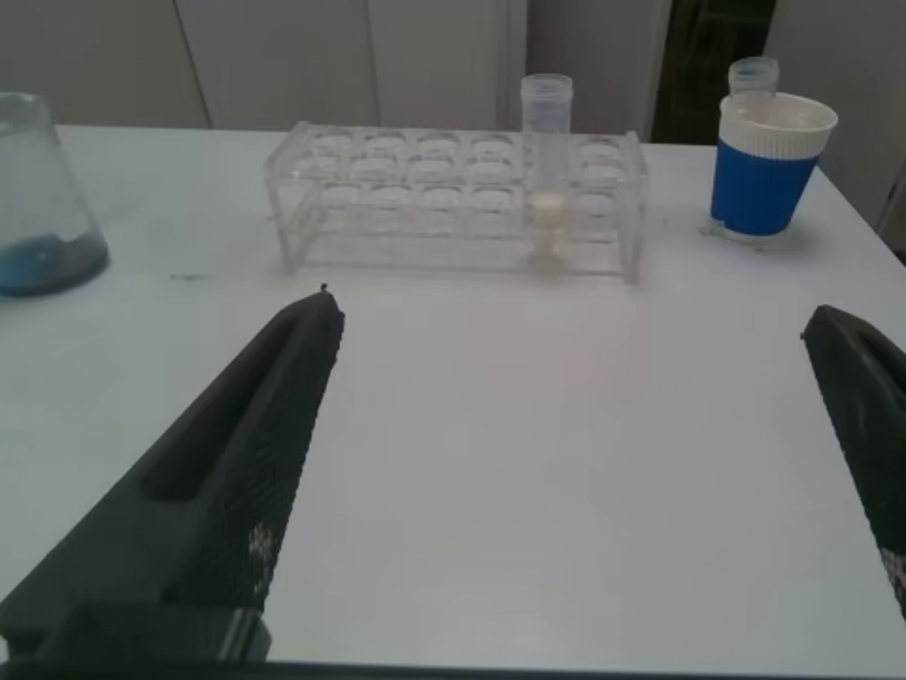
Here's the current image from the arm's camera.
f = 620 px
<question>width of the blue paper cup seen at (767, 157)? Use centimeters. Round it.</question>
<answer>Around 6 centimeters</answer>
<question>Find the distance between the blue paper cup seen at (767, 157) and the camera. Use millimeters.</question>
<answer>Around 407 millimeters</answer>
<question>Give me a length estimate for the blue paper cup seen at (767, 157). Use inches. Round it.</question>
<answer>Around 4 inches</answer>
